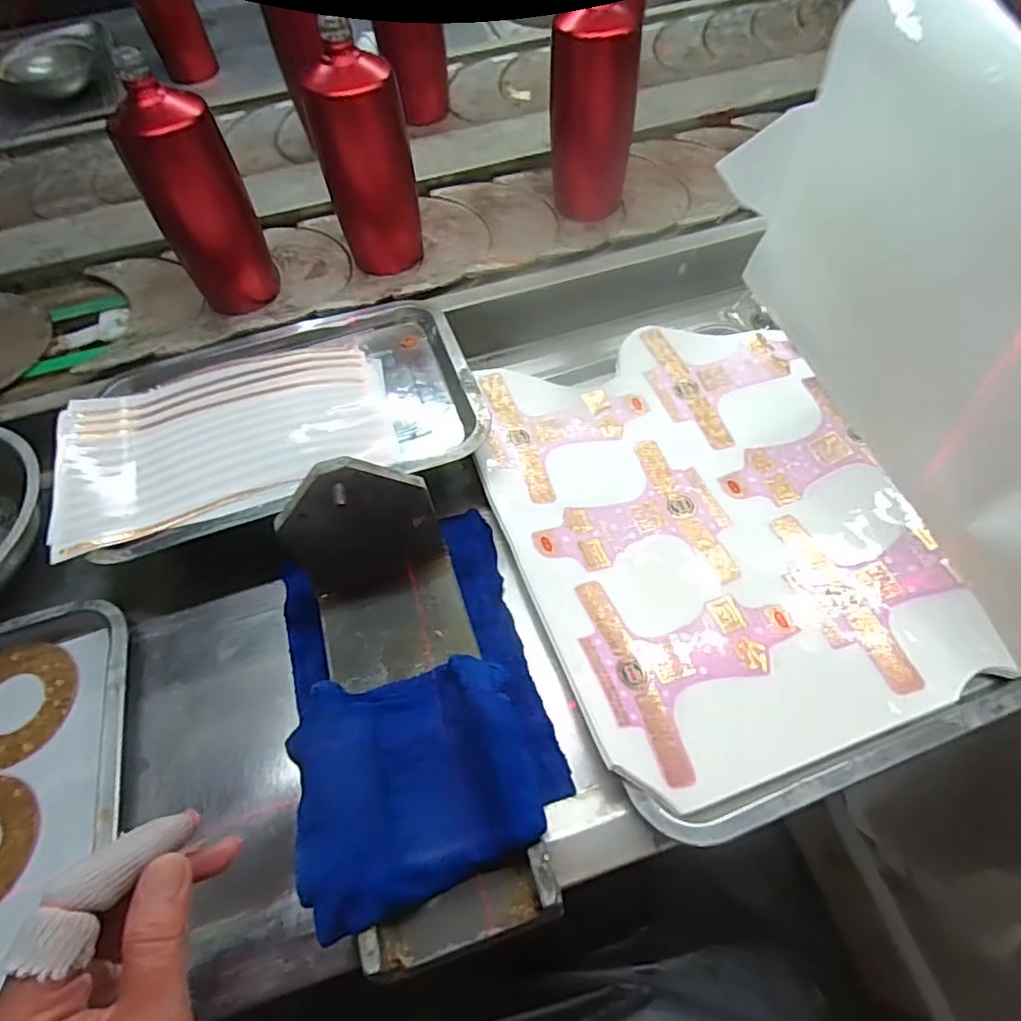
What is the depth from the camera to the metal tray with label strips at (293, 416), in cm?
49.8
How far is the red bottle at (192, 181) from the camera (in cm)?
55.1
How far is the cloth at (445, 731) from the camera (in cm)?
39.0
